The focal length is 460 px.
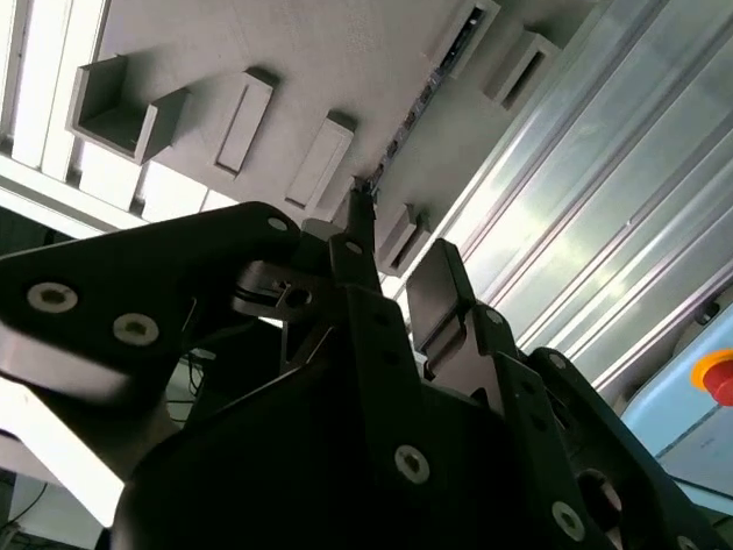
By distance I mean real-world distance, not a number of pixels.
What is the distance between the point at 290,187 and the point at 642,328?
0.27 m

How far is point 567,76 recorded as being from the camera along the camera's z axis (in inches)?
9.50

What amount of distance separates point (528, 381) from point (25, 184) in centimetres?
31.9

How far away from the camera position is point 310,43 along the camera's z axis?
23.0cm

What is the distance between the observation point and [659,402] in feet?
1.04

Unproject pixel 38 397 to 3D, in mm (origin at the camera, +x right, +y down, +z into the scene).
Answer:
(-46, 17, 64)

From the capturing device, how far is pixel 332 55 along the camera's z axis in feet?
0.77

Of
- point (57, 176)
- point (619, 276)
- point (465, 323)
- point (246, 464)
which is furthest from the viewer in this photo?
point (619, 276)

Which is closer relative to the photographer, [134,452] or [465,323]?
[134,452]

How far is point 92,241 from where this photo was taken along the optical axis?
79 mm

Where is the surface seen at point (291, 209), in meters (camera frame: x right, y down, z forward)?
(-0.045, -0.039, 0.277)

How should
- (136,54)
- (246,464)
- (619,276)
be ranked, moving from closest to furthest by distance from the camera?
(246,464) < (136,54) < (619,276)

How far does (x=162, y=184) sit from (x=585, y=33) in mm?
250

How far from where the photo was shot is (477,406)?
0.09m

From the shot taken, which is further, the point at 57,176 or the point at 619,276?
the point at 619,276

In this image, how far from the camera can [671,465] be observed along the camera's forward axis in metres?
0.35

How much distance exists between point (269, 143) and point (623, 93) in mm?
194

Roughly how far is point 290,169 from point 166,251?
0.621 ft

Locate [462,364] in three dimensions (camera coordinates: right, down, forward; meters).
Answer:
(0.023, 0.022, 0.112)

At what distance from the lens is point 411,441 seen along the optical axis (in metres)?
0.07

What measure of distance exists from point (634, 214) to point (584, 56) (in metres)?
0.10

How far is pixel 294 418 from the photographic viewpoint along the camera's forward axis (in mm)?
71

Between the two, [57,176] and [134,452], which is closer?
[134,452]
